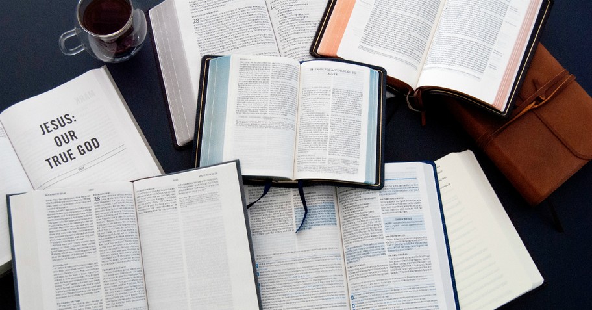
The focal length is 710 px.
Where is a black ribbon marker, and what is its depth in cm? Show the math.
Location: (304, 203)
Edge pixels: (297, 232), (301, 180)
Span in pixels = √((301 - 297)² + (232 - 180)²) = 52 px
Real span ≈ 7.2 cm
Depth = focal length · real span / span in pixels = 710 · 7.2 / 52 = 98.3 cm
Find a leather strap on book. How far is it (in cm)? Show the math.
Location: (533, 103)
Edge pixels: (478, 145), (572, 75)
Span in pixels = √((572 - 478)² + (145 - 75)²) = 117 px
Real span ≈ 16.3 cm
Depth = focal length · real span / span in pixels = 710 · 16.3 / 117 = 98.9 cm
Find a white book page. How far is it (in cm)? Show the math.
Location: (261, 115)
Edge pixels: (261, 175), (263, 56)
Span in pixels = √((263 - 261)² + (175 - 56)²) = 119 px
Real span ≈ 16.2 cm
Depth = focal length · real span / span in pixels = 710 · 16.2 / 119 = 96.7 cm
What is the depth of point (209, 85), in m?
0.987
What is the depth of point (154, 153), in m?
1.004
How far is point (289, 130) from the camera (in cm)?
97.2
